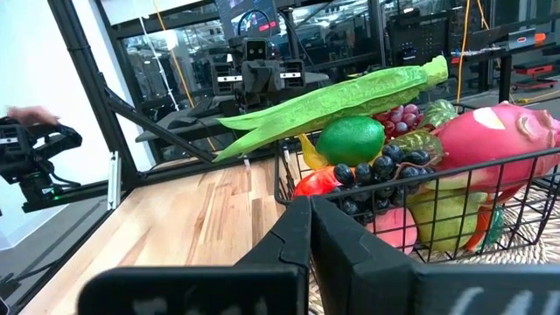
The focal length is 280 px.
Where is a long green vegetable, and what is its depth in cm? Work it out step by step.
Pixel: (366, 95)
Opposite edges: (252, 130), (446, 71)
Apparent size = √((446 - 252)² + (130 - 71)²) = 203 px
True size ≈ 25.4 cm
Depth = focal length × true size / apparent size = 280 × 25.4 / 203 = 35.0 cm
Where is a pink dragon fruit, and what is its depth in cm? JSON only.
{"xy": [506, 130], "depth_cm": 25.0}
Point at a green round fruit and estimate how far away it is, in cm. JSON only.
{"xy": [351, 141], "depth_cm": 33.7}
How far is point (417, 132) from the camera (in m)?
0.294
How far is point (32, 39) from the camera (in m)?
2.395
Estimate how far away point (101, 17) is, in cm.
316.2
